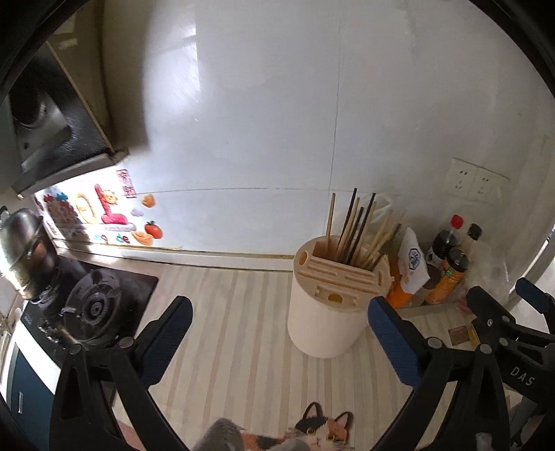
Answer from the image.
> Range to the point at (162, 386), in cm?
around 29.9 cm
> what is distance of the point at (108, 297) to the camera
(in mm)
around 412 mm
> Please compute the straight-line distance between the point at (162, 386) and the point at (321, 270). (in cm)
around 38.8 cm
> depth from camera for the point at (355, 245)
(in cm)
around 31.9 cm
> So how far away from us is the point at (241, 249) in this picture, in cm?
around 51.9 cm
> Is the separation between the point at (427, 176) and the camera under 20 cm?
no
